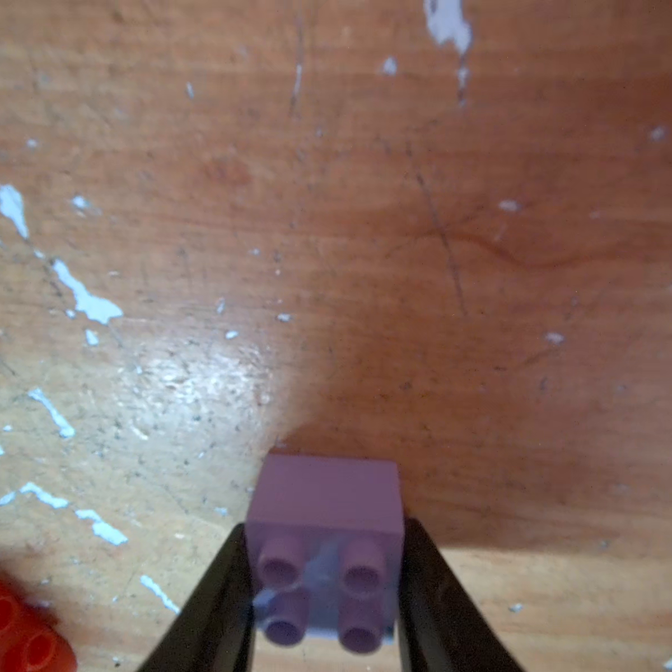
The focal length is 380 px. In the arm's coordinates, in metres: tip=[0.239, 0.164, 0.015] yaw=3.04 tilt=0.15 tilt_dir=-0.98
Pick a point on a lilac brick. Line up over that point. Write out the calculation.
Lilac brick: pixel (324, 526)
Going straight down, the gripper lands at: (329, 543)
Error right in the image ~ 0.000 m
Error up in the image ~ 0.019 m
Image right, in the arm's axes = (cos(yaw), sin(yaw)) = (cos(3.04), sin(3.04)) = (-0.995, 0.101)
Image up, in the arm's axes = (-sin(yaw), cos(yaw)) = (-0.101, -0.995)
Move = error right * image right + error up * image up = 0.000 * (-0.995, 0.101) + 0.019 * (-0.101, -0.995) = (-0.002, -0.019) m
Target = tip + move = (0.239, 0.164) + (-0.002, -0.019) = (0.237, 0.145) m
Distance to move = sqrt((-0.002)**2 + (-0.019)**2) = 0.019 m
Lined up before moving (within 0.02 m)? 0.019 < 0.02, so yes
